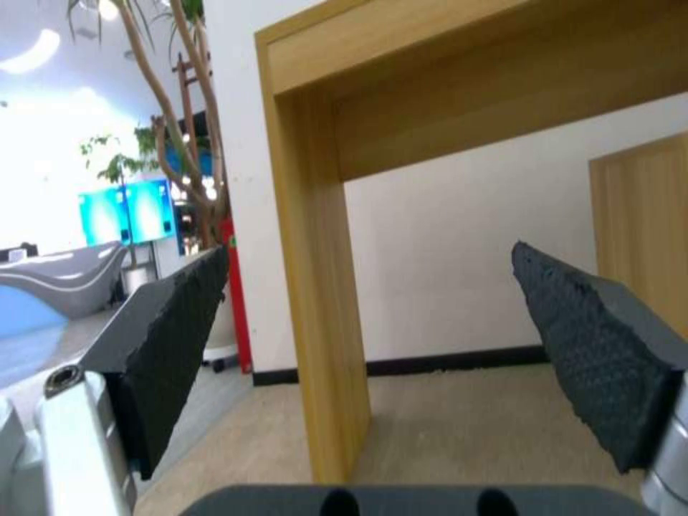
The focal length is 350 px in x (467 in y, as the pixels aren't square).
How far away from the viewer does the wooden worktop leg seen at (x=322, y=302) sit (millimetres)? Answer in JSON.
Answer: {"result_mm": 788}
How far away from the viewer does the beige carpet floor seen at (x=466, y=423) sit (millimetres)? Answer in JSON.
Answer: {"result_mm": 897}
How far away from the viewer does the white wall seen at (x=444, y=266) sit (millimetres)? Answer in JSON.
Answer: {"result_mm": 1180}
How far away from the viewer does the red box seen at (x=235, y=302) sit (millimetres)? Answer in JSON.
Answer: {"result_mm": 1592}
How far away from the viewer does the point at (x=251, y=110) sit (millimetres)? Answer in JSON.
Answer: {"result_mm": 1329}
